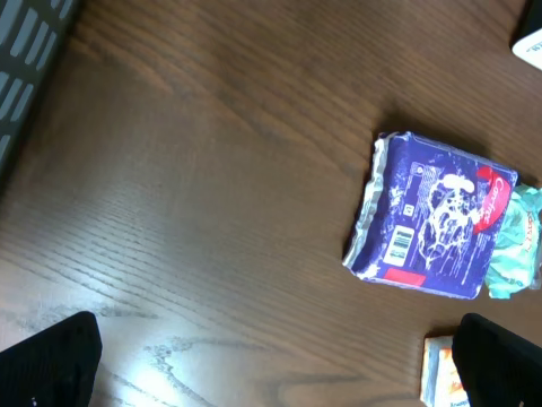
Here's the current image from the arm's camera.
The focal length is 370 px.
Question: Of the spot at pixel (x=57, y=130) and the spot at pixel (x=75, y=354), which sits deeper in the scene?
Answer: The spot at pixel (x=57, y=130).

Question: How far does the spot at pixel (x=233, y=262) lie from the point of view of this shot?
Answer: Somewhere near 33.3 cm.

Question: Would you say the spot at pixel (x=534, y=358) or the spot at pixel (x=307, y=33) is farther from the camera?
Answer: The spot at pixel (x=307, y=33) is more distant.

